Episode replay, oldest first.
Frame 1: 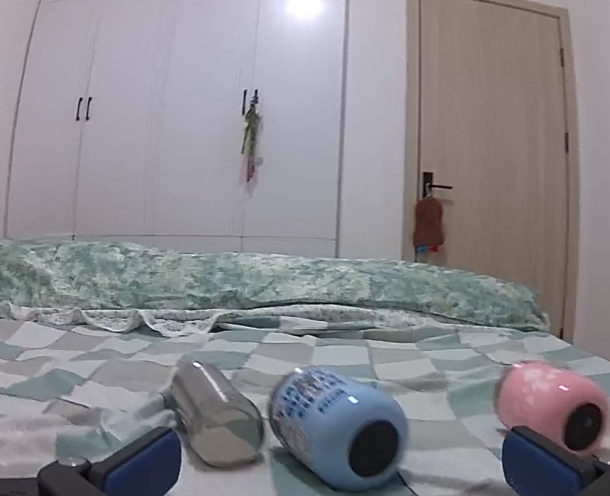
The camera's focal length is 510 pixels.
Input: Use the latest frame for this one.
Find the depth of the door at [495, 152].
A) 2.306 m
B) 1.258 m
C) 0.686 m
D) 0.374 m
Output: A)
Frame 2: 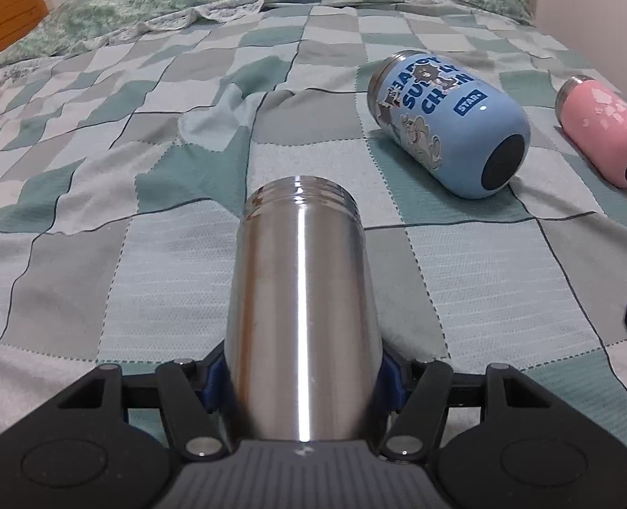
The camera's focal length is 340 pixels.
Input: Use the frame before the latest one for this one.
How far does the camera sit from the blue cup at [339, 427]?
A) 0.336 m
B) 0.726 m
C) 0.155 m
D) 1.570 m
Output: A)
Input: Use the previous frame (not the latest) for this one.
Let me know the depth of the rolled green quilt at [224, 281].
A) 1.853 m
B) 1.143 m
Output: B)
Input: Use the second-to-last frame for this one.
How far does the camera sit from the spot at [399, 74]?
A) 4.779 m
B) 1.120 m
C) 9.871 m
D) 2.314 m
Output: D)
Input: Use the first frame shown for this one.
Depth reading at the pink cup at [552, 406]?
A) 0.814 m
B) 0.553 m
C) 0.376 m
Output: C)
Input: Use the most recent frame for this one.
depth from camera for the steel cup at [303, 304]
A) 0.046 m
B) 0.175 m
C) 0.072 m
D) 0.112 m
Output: D)
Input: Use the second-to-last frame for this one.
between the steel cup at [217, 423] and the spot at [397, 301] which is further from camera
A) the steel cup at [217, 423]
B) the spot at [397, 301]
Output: B)
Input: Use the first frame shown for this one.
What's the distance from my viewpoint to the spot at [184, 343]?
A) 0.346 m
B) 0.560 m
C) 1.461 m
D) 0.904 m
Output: D)
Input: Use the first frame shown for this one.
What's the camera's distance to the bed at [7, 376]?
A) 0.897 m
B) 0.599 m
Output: B)
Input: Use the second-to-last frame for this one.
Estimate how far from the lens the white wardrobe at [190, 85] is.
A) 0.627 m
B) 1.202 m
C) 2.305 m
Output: C)
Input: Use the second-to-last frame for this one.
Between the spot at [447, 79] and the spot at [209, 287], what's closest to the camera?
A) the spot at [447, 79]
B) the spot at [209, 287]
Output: B)
